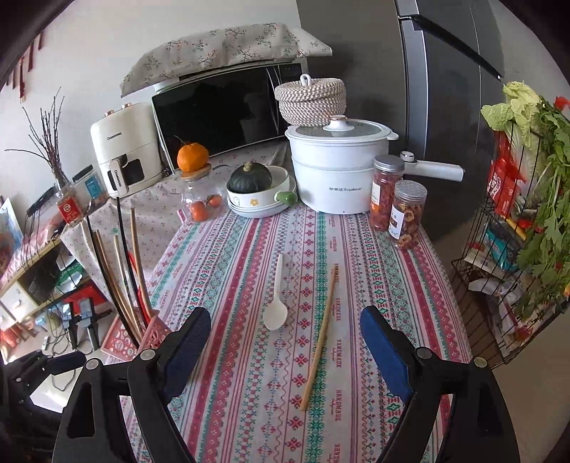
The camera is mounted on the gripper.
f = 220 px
Does the squash near (252,177) or the spoon near (276,312) sit farther from the camera?
Answer:
The squash
Jaw opening for the squash near (252,177)? No need to be exact. Don't use digits.
Answer:
Ninety-nine millimetres
What depth would a depth sensor at the camera report for the white pot near (333,156)? No need to be exact. Don't use digits.
Answer:
Three hundred sixty-five millimetres
